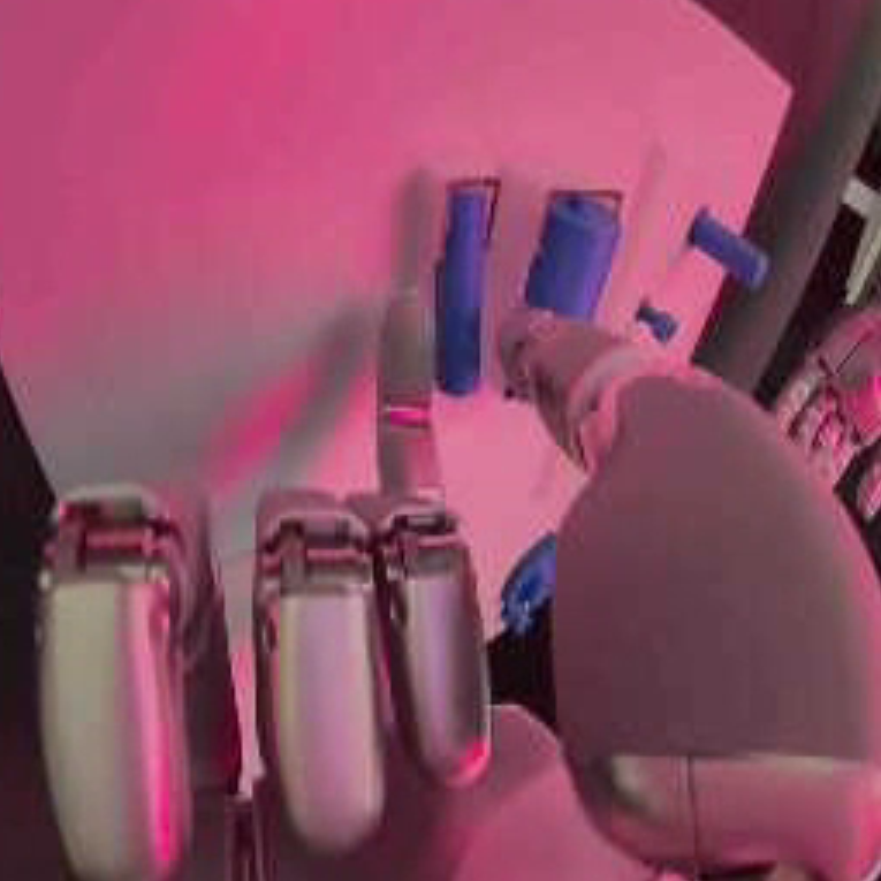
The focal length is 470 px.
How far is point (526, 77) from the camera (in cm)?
13.0
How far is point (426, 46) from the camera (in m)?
0.105
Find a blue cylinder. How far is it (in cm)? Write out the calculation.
Pixel: (578, 236)
Endpoints: (539, 245), (609, 265)
Apparent size = √((609 − 539)² + (265 − 245)²) = 73 px
True size ≈ 2.4 cm
Depth = focal length × true size / apparent size = 470 × 2.4 / 73 = 15.5 cm
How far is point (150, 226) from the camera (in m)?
0.083
